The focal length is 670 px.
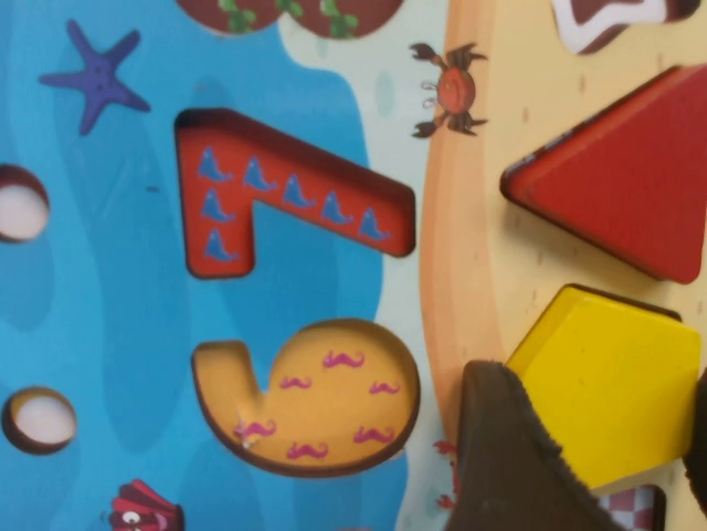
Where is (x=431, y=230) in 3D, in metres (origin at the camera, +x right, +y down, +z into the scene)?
(0.012, -0.007, 0.110)

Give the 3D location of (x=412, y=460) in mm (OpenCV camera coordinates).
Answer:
(10, 33, 119)

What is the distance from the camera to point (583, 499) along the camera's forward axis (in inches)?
2.69

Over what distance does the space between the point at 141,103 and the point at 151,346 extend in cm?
3.8

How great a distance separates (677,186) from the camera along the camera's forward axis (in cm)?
10.6

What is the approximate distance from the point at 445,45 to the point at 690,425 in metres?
0.077

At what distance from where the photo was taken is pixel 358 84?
0.104 m

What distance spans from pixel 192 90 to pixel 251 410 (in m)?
0.054

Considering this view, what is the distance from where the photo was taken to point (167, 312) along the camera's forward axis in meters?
0.109

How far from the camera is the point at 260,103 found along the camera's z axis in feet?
0.341

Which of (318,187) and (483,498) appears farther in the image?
(318,187)

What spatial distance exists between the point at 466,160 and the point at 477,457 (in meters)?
0.049

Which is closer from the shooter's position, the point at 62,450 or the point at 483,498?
the point at 483,498

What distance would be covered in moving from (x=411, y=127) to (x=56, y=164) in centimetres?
5.5

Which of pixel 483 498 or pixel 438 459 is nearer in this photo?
pixel 483 498

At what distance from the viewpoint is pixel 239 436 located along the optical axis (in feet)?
0.383

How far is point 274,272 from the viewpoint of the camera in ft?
0.359

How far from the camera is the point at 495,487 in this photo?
71 mm

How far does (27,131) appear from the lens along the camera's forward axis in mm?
102

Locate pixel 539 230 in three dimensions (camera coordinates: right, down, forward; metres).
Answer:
(0.030, -0.007, 0.111)

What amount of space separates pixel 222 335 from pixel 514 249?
0.050m
